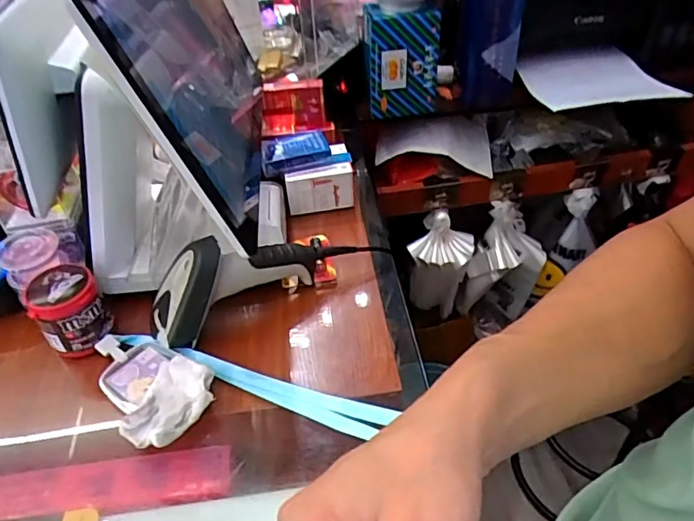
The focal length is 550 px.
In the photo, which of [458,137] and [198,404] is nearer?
[198,404]

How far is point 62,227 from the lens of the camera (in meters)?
0.59

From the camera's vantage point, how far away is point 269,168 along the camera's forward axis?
0.70 meters

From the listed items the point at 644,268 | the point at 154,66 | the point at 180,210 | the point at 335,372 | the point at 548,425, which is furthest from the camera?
the point at 154,66

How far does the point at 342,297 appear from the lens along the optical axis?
0.64 meters

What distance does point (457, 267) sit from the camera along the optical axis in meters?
1.09

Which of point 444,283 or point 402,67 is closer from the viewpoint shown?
point 402,67

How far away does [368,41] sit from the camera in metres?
0.93

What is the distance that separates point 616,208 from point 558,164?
0.24 metres

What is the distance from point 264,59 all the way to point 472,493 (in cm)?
71.6

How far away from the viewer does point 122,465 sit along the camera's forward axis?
1.768 ft

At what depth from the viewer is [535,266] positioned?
3.688 feet

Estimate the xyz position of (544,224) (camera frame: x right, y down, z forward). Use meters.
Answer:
(0.558, -0.103, 1.557)

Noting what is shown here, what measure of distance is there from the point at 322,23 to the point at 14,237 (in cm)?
59.0

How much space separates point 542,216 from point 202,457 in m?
1.23

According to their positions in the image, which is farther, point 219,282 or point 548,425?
point 219,282

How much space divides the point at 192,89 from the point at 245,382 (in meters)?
0.53

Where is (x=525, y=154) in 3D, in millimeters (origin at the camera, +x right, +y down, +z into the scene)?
(361, -214, 1112)

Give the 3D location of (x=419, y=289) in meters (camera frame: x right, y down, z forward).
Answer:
(0.152, 0.060, 1.157)

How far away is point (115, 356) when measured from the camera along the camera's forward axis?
1.832ft

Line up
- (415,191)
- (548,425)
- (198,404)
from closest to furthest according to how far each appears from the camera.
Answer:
(548,425), (198,404), (415,191)

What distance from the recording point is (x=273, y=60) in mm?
821

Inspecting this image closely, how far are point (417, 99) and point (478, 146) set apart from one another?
244 mm
